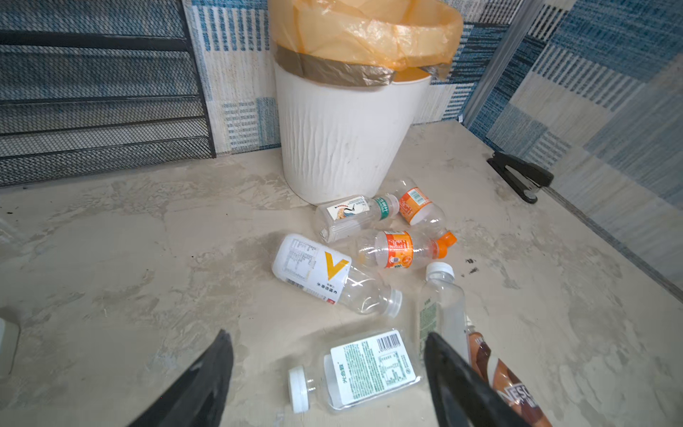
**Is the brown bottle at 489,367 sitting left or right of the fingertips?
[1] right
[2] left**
1

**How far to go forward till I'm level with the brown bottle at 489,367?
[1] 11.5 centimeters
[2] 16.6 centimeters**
1

